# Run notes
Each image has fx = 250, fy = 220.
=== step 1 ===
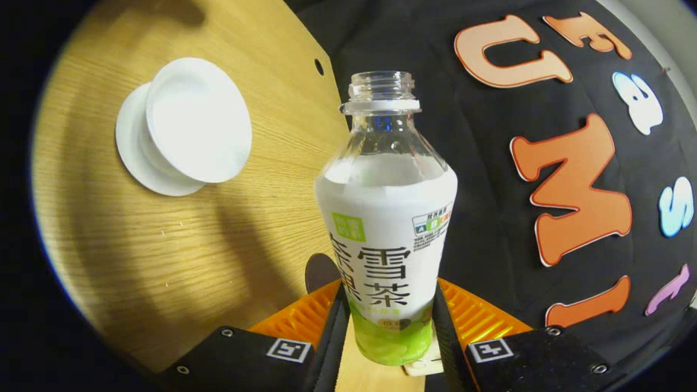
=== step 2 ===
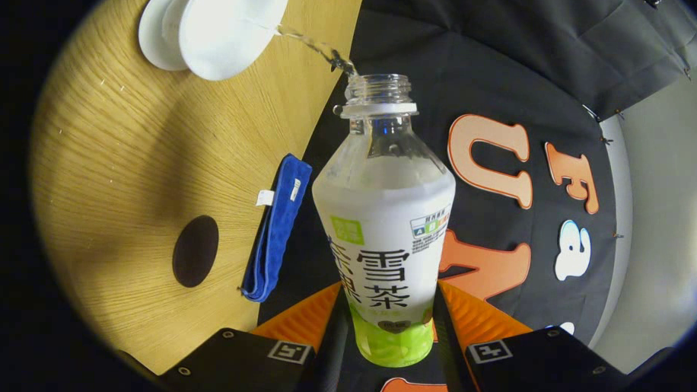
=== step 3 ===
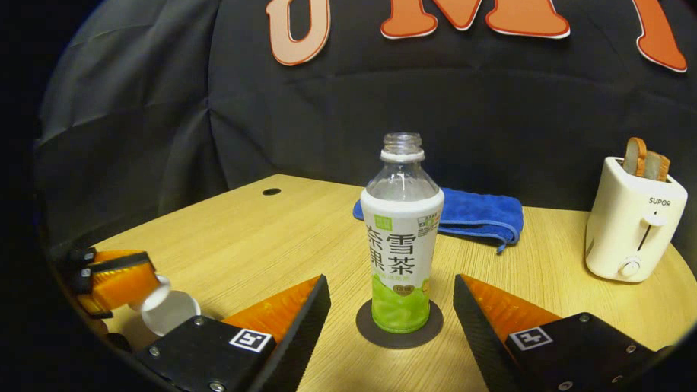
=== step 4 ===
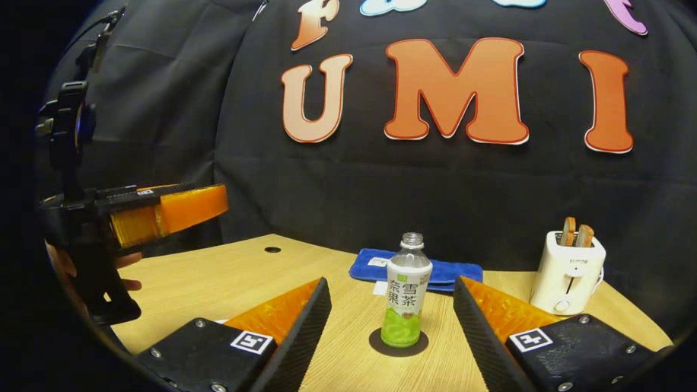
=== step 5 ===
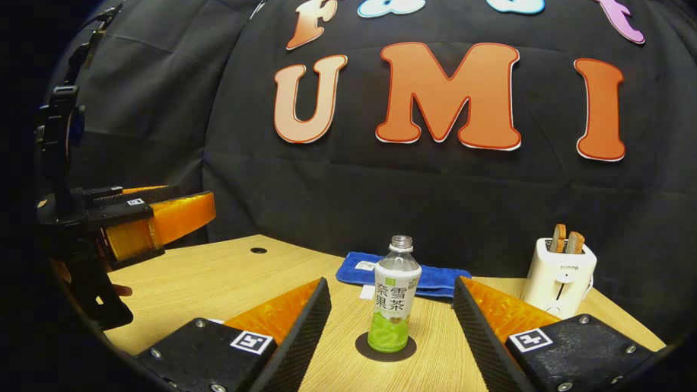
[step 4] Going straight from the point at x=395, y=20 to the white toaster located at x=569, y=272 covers 0.862 m.
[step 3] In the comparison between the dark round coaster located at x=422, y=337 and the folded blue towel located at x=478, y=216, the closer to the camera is the dark round coaster.
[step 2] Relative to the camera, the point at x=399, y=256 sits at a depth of 0.083 m.
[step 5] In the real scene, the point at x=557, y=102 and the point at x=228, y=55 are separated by 1.269 m, point to point.
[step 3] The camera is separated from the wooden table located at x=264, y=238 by 0.399 m.
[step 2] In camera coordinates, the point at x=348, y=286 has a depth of 0.105 m.
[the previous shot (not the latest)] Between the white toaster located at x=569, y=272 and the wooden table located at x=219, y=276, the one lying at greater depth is the wooden table.
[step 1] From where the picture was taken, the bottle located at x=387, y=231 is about 0.079 m away.
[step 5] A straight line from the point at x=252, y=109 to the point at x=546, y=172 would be 0.917 m long.
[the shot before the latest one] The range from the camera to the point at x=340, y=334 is 0.327 m.
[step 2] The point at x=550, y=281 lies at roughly 0.506 m from the camera.
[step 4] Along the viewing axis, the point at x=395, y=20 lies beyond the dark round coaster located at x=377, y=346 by 0.260 m.
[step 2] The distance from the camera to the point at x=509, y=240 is 0.519 m.
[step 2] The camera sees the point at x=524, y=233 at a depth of 0.530 m.
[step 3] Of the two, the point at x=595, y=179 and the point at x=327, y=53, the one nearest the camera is the point at x=595, y=179.
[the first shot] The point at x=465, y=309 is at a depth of 0.100 m.
